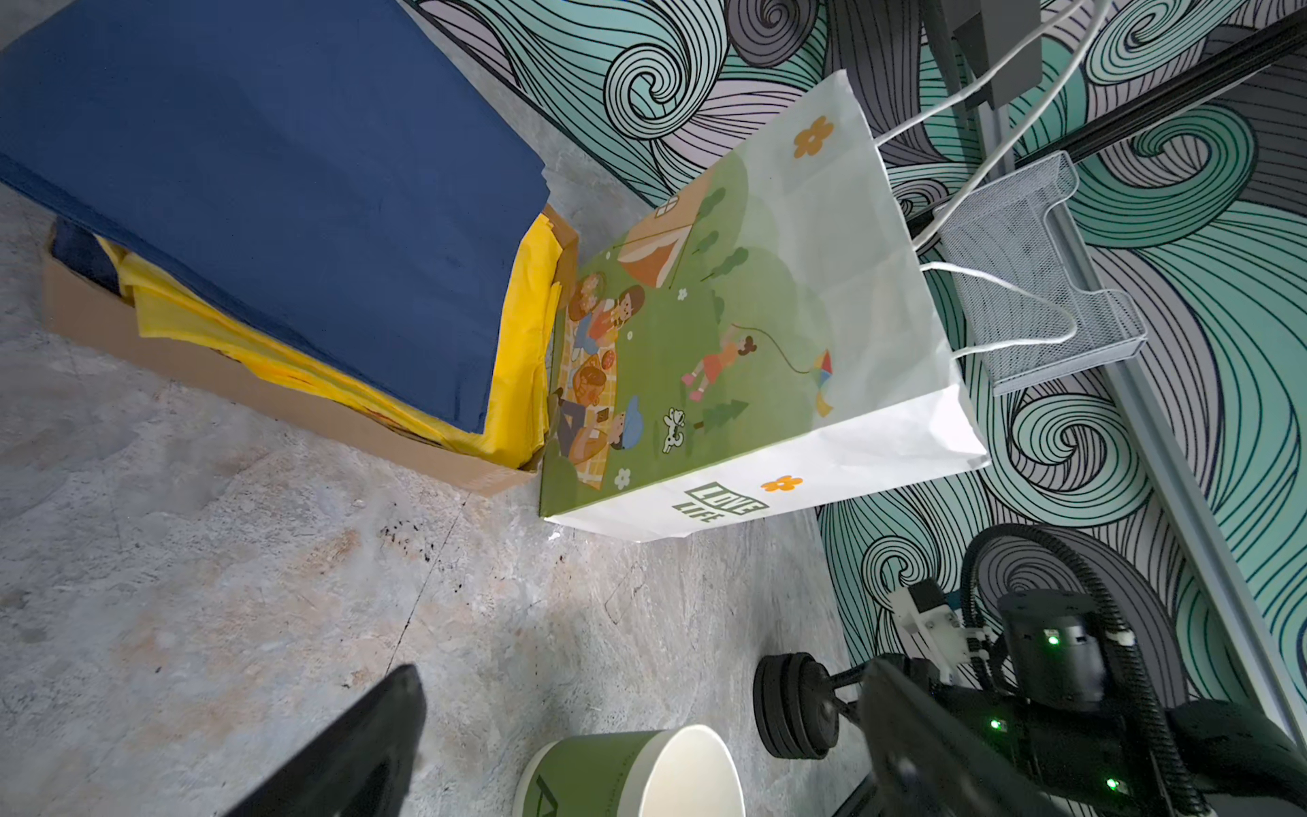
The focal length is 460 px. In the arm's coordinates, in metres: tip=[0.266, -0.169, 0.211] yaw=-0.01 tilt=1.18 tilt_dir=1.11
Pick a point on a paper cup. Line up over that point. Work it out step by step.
Paper cup: pixel (633, 773)
Spot straight below the gripper: (318, 697)
Gap right in the image ≈ 0.114 m
Gap up in the image ≈ -0.031 m
Image right, in the arm's axes = (cos(yaw), sin(yaw)) = (cos(-0.01), sin(-0.01)) = (1.000, -0.010)
Image up, in the arm's axes = (-sin(yaw), cos(yaw)) = (0.010, 1.000)
Move = gap right × image right + gap up × image up = 0.114 × (1.000, -0.010) + (-0.031) × (0.010, 1.000) = (0.114, -0.032) m
Goal = tip + move = (0.266, -0.169) + (0.114, -0.032) = (0.380, -0.201) m
Distance to move = √(0.114² + (-0.032)²) = 0.118 m
Lined up before the move (within 0.02 m)? 0.118 ≥ 0.02, so no
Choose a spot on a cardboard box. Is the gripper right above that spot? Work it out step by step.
Cardboard box: pixel (111, 330)
Spot straight below the gripper: (318, 697)
Gap right in the image ≈ -0.117 m
Gap up in the image ≈ 0.117 m
Image right, in the arm's axes = (cos(yaw), sin(yaw)) = (cos(-0.01), sin(-0.01)) = (1.000, -0.010)
Image up, in the arm's axes = (-sin(yaw), cos(yaw)) = (0.010, 1.000)
Move = gap right × image right + gap up × image up = -0.117 × (1.000, -0.010) + 0.117 × (0.010, 1.000) = (-0.116, 0.118) m
Goal = tip + move = (0.266, -0.169) + (-0.116, 0.118) = (0.150, -0.051) m
Distance to move = √((-0.116)² + 0.118²) = 0.165 m
Lined up (within 0.02 m)? 0.165 ≥ 0.02, so no
